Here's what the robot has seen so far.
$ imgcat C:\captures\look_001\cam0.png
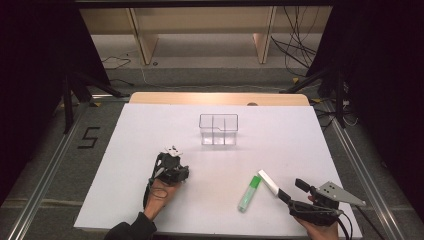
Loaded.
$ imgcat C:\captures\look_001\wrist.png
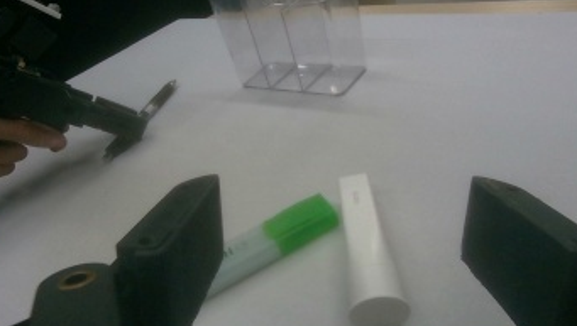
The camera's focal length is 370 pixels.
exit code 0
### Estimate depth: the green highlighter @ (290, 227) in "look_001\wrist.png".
approximately 21 centimetres

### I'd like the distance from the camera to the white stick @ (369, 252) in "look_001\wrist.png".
approximately 17 centimetres

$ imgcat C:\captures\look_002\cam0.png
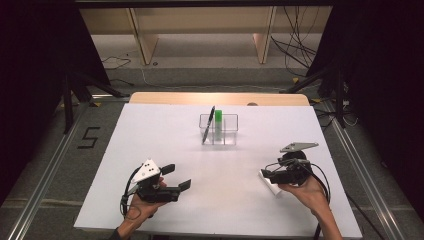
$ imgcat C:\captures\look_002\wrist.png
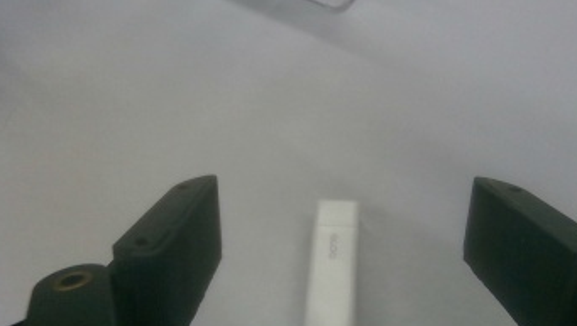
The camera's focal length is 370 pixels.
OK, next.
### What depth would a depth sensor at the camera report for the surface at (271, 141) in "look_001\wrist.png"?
approximately 31 centimetres

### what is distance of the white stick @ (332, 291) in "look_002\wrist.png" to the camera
approximately 14 centimetres

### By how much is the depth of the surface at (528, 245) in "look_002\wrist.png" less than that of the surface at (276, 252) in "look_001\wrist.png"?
14 centimetres

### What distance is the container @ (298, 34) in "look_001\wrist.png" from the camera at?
approximately 32 centimetres

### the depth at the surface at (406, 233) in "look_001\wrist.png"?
approximately 20 centimetres

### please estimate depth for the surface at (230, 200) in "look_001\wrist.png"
approximately 27 centimetres

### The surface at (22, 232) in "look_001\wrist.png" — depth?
approximately 30 centimetres

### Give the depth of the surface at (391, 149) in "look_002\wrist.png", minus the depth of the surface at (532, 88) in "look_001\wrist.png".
-9 centimetres

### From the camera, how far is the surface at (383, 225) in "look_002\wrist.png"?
approximately 17 centimetres

